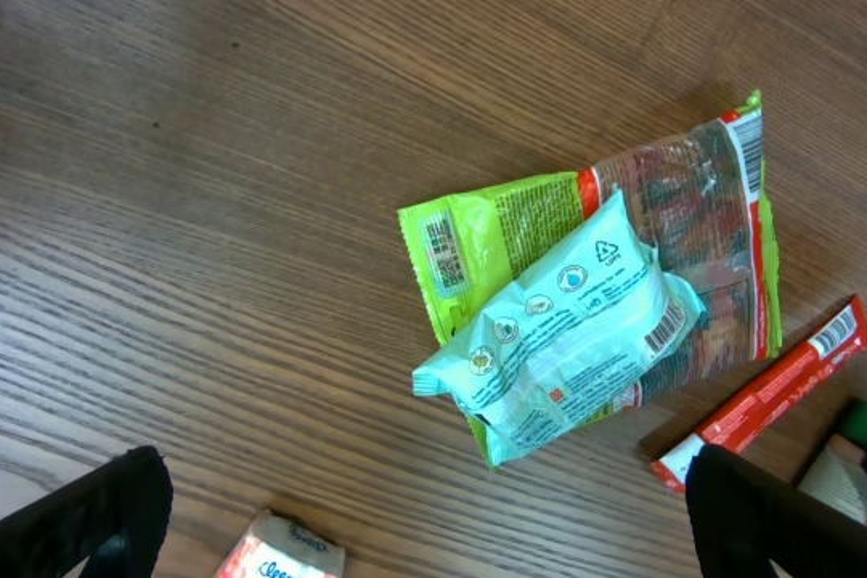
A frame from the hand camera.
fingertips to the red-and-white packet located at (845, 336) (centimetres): 31
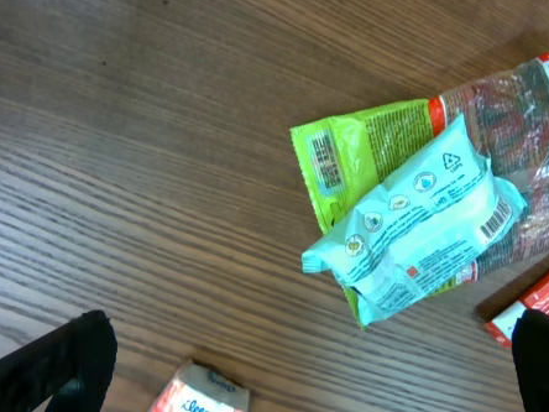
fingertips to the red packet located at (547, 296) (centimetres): 26
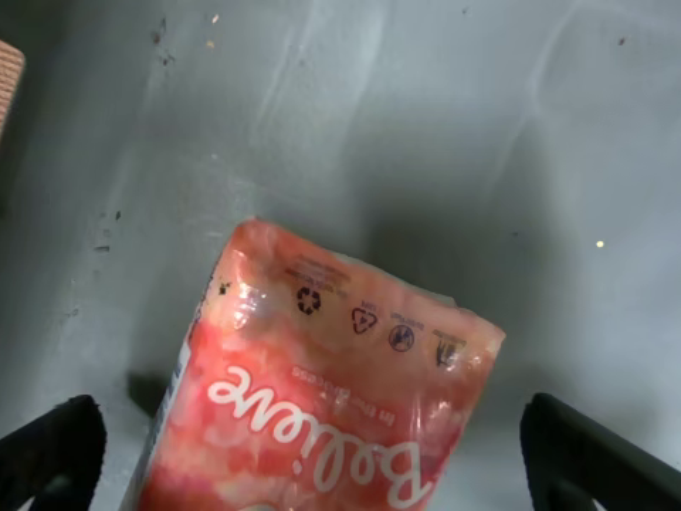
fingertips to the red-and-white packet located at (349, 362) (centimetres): 3
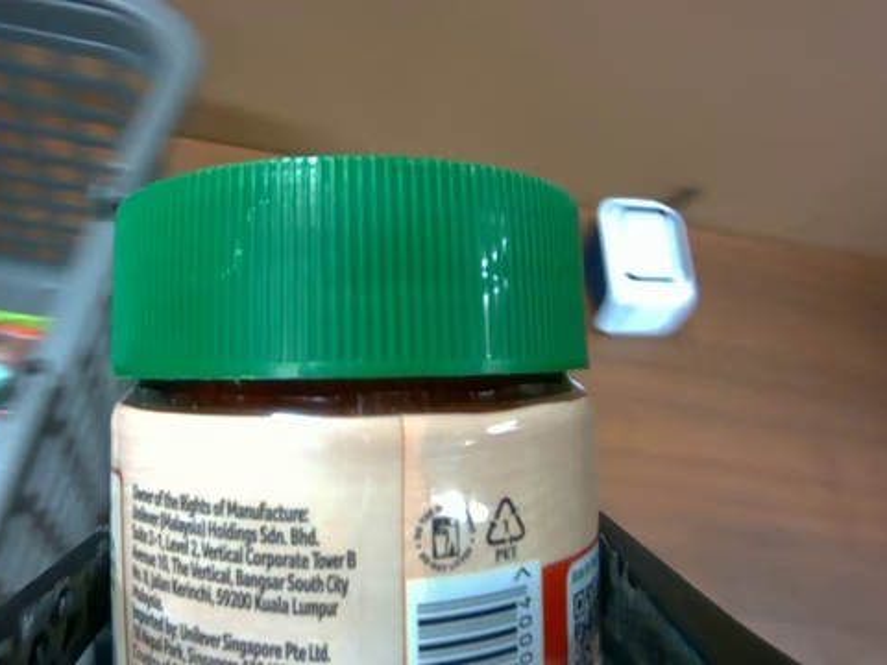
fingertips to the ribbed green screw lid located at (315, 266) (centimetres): 5
